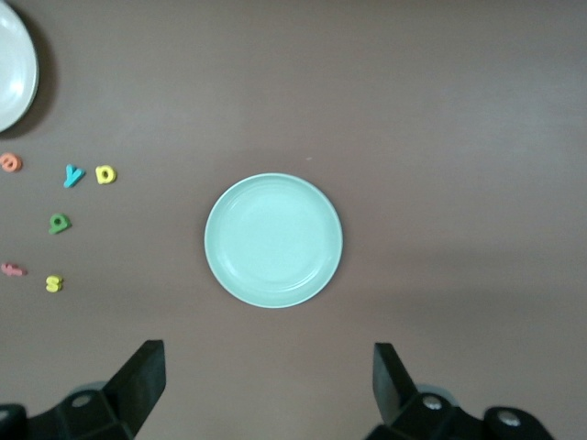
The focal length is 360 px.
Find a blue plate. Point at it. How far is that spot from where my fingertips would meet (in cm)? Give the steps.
Where the fingertips would meet: at (272, 350), depth ≈ 16.4 cm
Blue plate: at (273, 231), depth ≈ 53.0 cm
Forward = object depth - fingertip depth = 53.0 - 16.4 = 36.6 cm
Right of the fingertips ≈ -2.2 cm
Down from the fingertips ≈ -4.5 cm
Straight-line distance = √(forward² + right² + down²) = √(36.6² + (-2.2)² + (-4.5)²) = 36.9 cm
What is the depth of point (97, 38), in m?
0.50
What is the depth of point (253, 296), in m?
0.54
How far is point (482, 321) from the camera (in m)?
0.54
